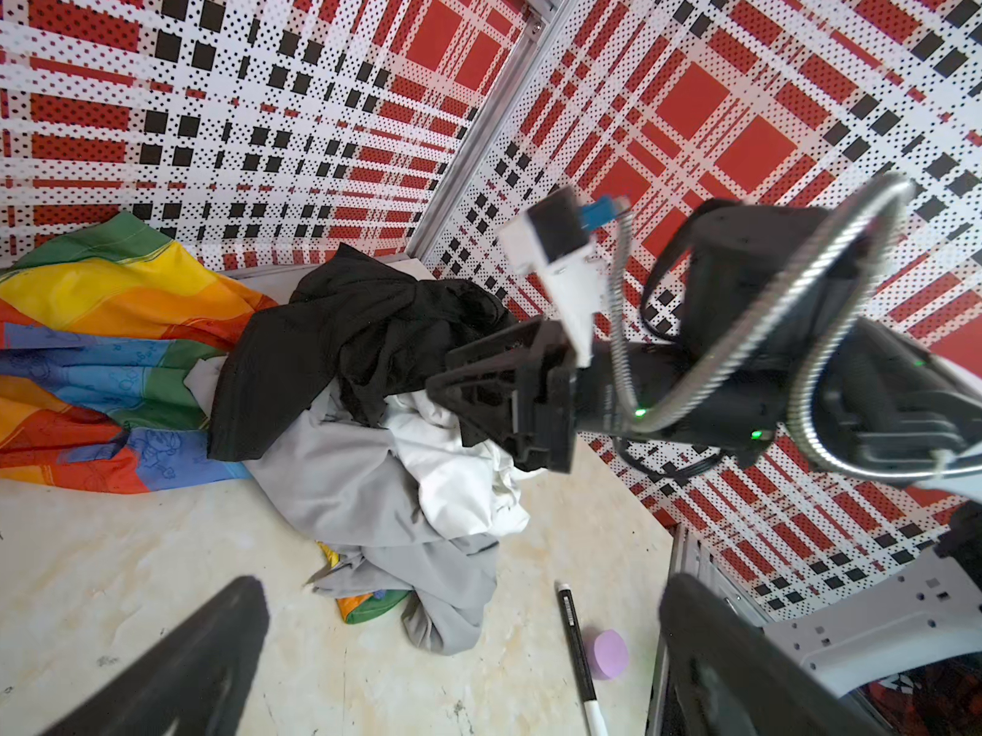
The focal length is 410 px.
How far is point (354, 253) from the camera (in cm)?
54.4
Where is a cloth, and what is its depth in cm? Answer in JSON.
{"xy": [27, 369], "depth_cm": 34.0}
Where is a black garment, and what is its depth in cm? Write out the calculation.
Position in the image: (366, 325)
Opposite edges: (210, 445), (432, 281)
Size in pixels = √((432 − 210)² + (445 − 281)²) = 276 px
Physical size ≈ 26.6 cm
Depth = focal length × physical size ÷ size in pixels = 410 × 26.6 ÷ 276 = 39.5 cm
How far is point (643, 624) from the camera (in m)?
0.575
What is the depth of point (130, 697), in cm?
6.2
